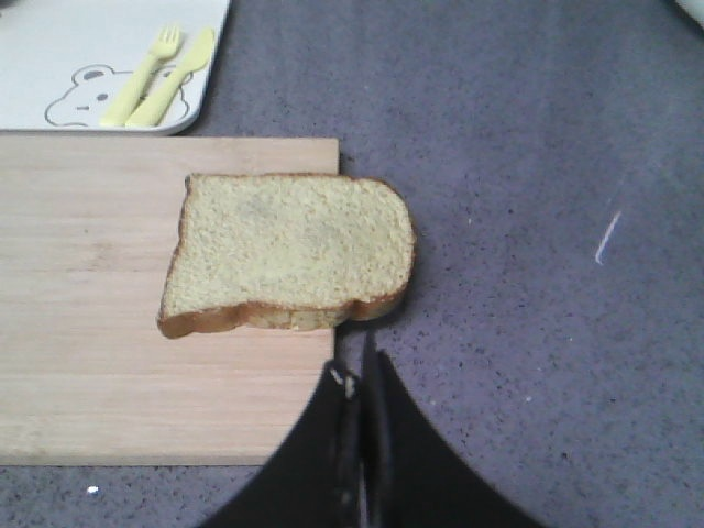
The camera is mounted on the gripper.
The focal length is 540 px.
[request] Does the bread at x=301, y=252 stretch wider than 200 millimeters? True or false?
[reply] false
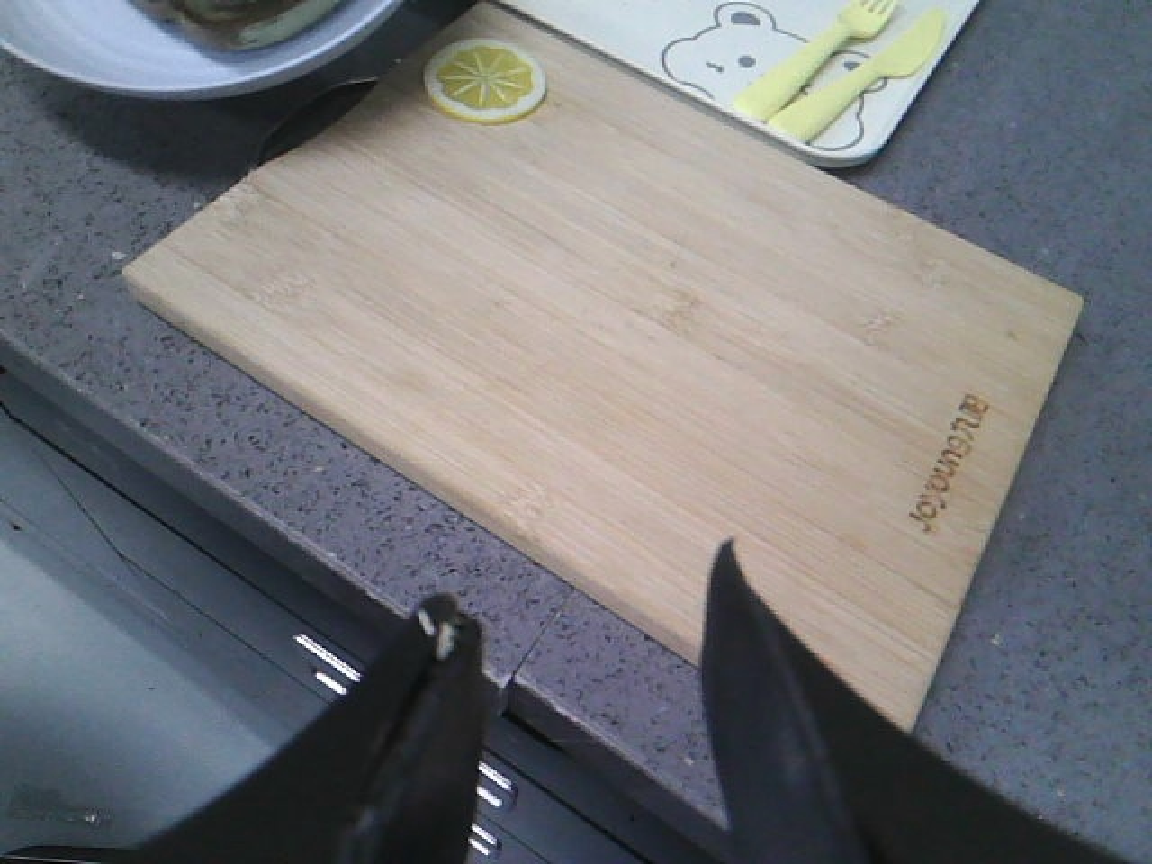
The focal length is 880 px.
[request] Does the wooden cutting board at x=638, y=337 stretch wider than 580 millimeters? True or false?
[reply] false
